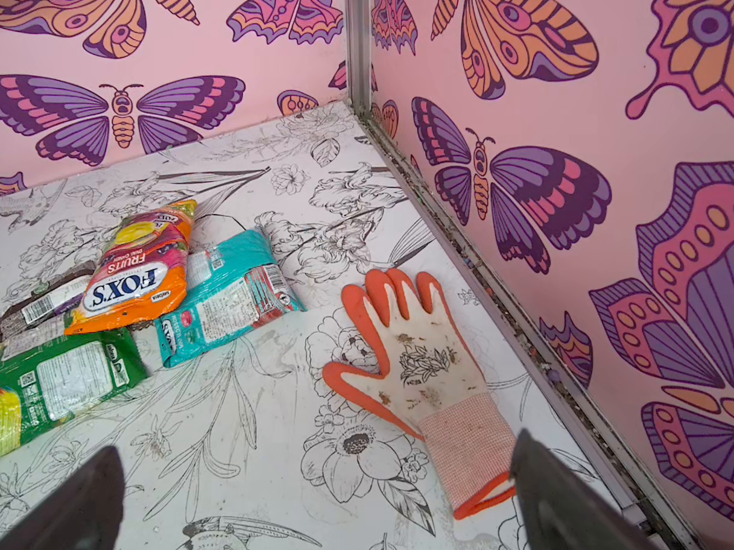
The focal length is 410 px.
<question>To get to the orange glove seen at <426, 391>, must the teal packet seen at <240, 293> move right or left in the picture?</question>
<answer>right</answer>
<question>answer left or right: which way must the green packet seen at <43, 376> move to be horizontally centred in the image?</question>
<answer>right</answer>
<question>If the robot picked up the teal packet seen at <240, 293>, which way would it have to carry it in the image to reach the orange glove seen at <426, 391>, down or up?</question>
<answer>down</answer>
<question>Vertical direction only, in the image: which way is the green packet seen at <43, 376> from the teal packet seen at <240, 293>, up or down?</question>
<answer>down</answer>
